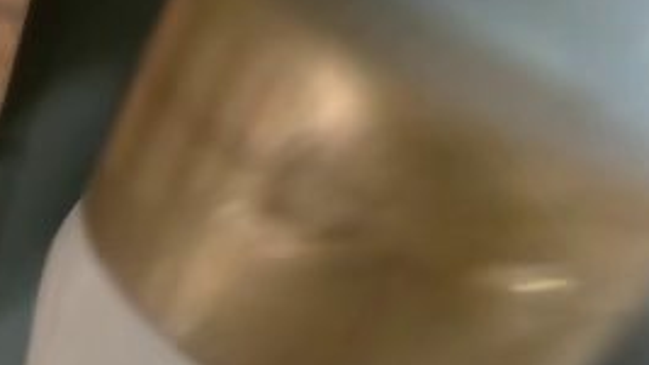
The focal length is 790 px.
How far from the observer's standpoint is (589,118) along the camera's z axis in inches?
3.86

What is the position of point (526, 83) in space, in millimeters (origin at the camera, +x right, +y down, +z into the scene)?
(23, -11, 98)

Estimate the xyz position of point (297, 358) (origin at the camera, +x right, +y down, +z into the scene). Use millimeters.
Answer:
(-3, 17, 75)

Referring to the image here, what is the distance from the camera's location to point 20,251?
0.356 ft

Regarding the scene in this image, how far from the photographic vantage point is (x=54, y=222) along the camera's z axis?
0.361 feet

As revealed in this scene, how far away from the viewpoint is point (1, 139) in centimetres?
9.7

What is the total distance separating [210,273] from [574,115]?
4.9 cm

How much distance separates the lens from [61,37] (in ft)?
0.33

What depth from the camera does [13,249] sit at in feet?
0.35

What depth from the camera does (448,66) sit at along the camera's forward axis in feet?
0.33

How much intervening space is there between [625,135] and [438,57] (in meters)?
0.02

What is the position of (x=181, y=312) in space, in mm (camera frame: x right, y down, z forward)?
(-14, 13, 75)

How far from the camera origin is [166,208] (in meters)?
0.08

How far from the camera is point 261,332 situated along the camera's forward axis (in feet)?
0.24
